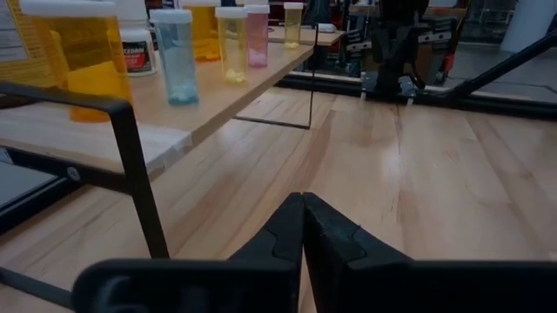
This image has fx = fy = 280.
> How far apart, point to point, are the teal vial at <177, 56> and the pink vial at <257, 35>? No need to be exact.
About 13 cm.
> I'd like to know which is nearer the camera: the yellow vial at <231, 43> or the teal vial at <177, 56>.
The teal vial.
> Is the pink vial at <257, 35> in front of the spot at <63, 174>, as seen from the camera? Return a boolean.
False
> how far between the spot at <511, 206> and the yellow vial at <231, 43>
No need to be exact.
About 38 cm.
